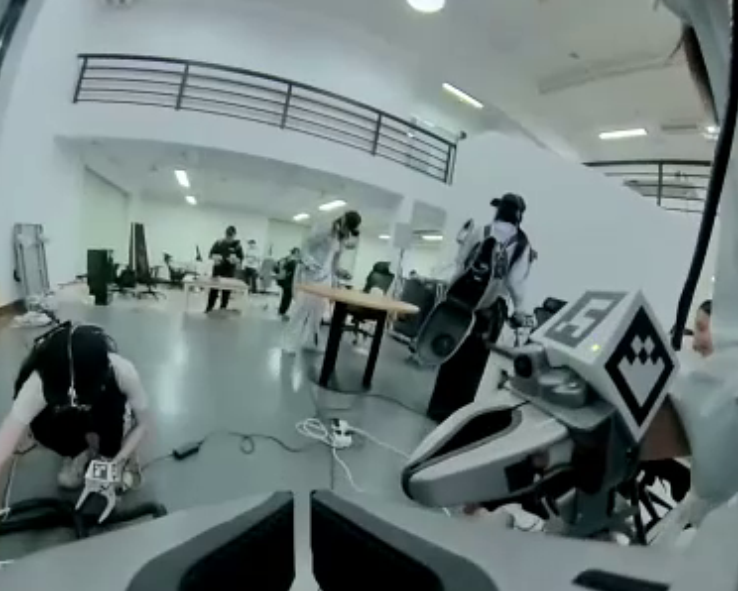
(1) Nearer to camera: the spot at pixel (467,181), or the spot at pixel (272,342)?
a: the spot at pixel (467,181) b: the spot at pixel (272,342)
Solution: b
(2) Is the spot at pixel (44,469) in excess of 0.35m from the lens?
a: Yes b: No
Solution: a
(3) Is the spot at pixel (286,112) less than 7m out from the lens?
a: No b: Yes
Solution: b
